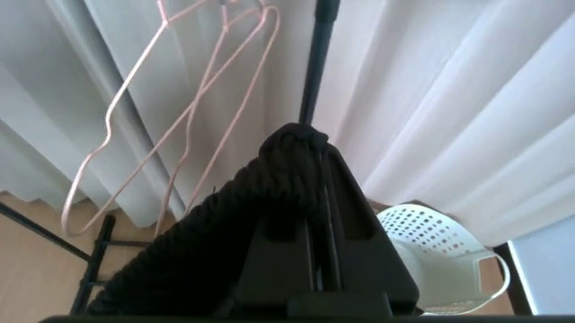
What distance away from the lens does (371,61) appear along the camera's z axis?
0.597m

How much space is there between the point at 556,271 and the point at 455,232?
39.3cm

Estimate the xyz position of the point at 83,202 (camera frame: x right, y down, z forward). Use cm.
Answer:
(-94.9, 19.0, 134.4)

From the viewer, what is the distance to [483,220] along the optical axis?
1.117 meters

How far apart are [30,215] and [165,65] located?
4.045 ft

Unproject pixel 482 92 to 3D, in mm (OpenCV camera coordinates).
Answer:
(403, -141, 591)

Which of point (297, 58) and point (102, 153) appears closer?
point (297, 58)

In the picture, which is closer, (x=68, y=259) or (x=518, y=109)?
(x=518, y=109)

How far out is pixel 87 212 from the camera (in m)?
1.329

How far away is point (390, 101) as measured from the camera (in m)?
0.637

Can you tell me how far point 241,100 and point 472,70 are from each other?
1.582ft

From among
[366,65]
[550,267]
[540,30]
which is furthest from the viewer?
[550,267]

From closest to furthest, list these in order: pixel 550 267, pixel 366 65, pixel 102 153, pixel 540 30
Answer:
pixel 540 30, pixel 366 65, pixel 102 153, pixel 550 267

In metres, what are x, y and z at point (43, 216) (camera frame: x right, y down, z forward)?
(-1.108, 0.251, 1.309)

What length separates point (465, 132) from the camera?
2.254 ft

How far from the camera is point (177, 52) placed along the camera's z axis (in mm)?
595

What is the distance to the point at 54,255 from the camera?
122.2cm

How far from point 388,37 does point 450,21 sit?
10.6 centimetres

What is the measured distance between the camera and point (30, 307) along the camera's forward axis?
110.6 centimetres

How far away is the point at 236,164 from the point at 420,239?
87.4cm

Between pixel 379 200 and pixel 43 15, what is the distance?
1068 mm

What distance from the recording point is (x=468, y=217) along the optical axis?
1118 mm

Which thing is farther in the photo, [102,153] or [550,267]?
[550,267]
